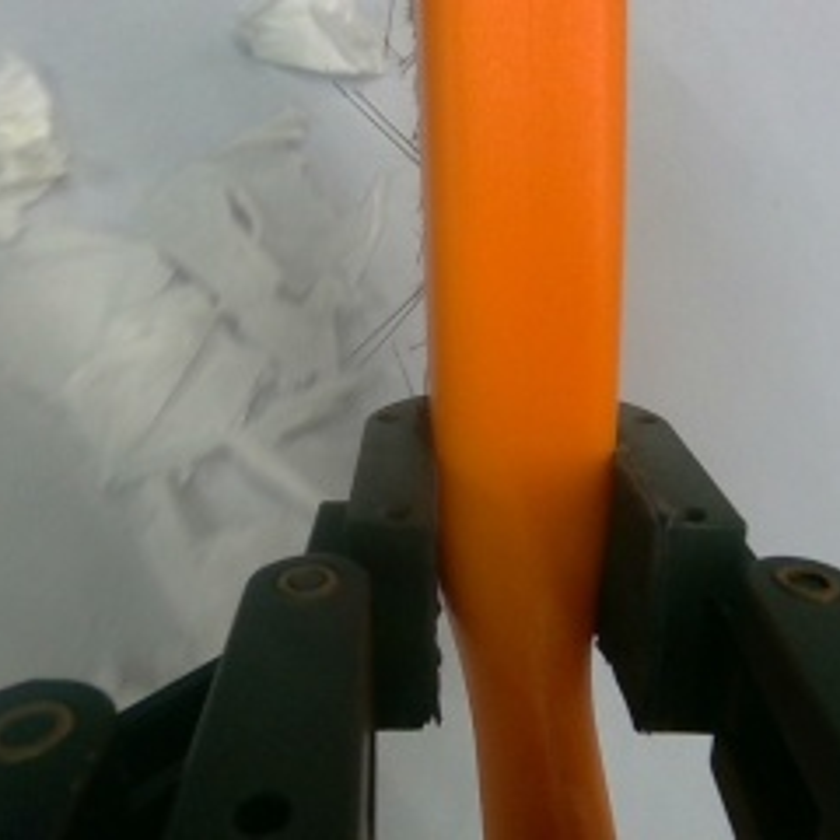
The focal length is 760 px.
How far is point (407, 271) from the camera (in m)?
0.22
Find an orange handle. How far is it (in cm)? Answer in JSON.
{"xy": [523, 57], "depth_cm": 7.6}
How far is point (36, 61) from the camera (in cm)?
21.4
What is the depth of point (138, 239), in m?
0.21
